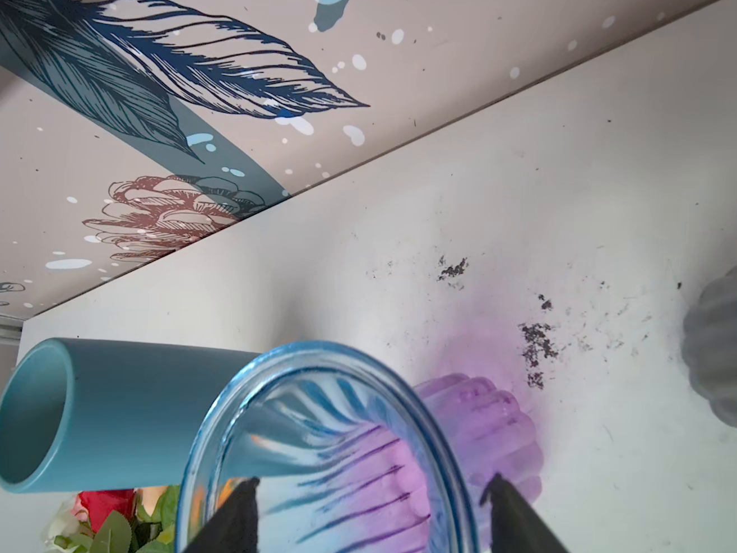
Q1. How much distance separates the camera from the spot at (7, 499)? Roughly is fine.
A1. 57 centimetres

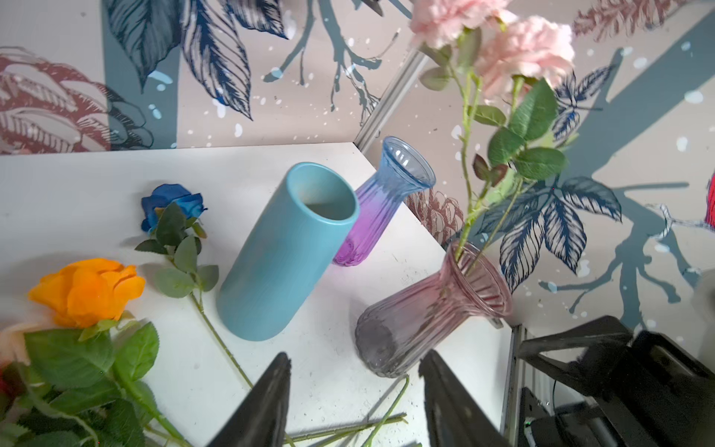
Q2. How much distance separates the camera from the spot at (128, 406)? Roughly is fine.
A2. 20 centimetres

